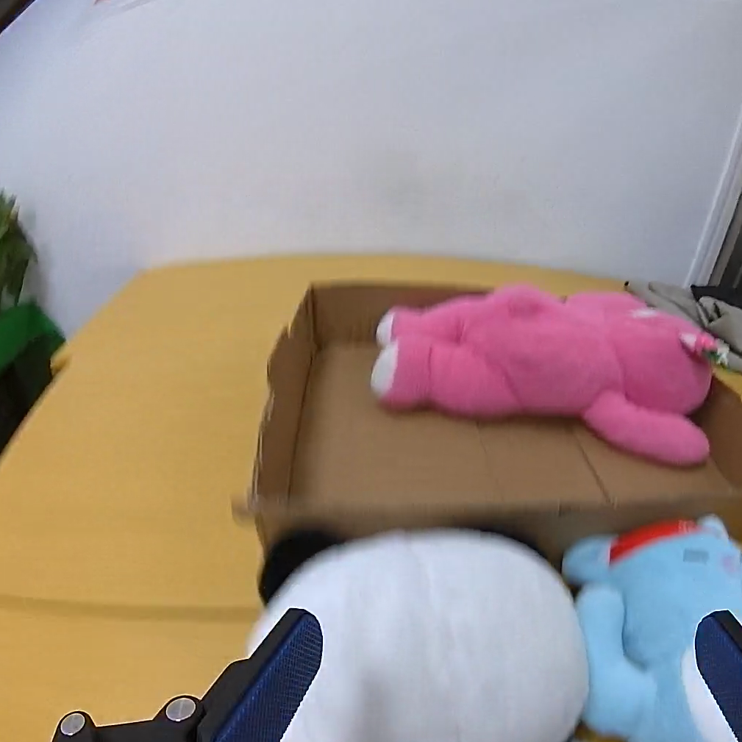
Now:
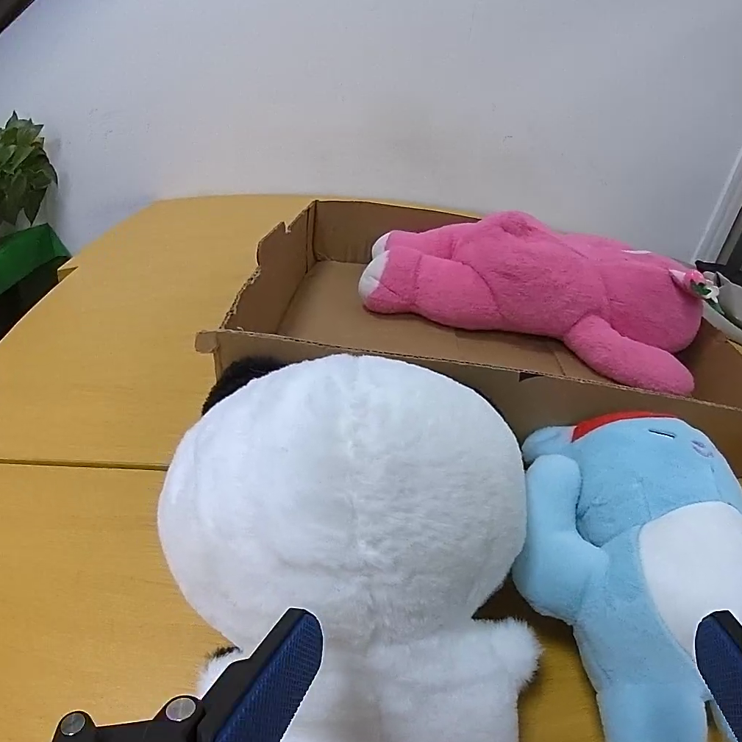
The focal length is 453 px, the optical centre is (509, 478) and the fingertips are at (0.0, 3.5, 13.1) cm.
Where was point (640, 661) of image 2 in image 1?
out of view
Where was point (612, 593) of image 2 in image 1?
[661, 717]
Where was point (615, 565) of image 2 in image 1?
[663, 692]
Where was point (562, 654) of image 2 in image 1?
out of view
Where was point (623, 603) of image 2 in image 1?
[670, 724]
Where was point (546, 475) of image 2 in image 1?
[594, 613]
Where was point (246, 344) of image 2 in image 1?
[289, 520]
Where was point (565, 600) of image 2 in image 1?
[623, 726]
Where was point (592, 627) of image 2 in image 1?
out of view
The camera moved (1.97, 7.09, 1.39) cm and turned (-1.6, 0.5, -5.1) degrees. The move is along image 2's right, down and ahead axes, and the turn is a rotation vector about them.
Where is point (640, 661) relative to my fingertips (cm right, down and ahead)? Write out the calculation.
Match in image 1: out of view, so can't triangulate
Depth ≈ 16.9 cm
Right of the camera ≈ 5.4 cm
Down from the camera ≈ 7.5 cm
From the fingertips = (right, down, depth) - fingertips = (5.4, 7.5, 16.9) - (0.0, 3.5, 13.1) = (5.4, 4.0, 3.8) cm
Between the fingers? no
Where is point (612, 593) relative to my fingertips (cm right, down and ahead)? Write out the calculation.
Match in image 1: (661, 717)
Lens distortion: too large to triangulate
Depth ≈ 18.3 cm
Right of the camera ≈ 4.4 cm
Down from the camera ≈ 4.9 cm
From the fingertips = (right, down, depth) - fingertips = (4.4, 4.9, 18.3) - (0.0, 3.5, 13.1) = (4.4, 1.4, 5.2) cm
Between the fingers? no
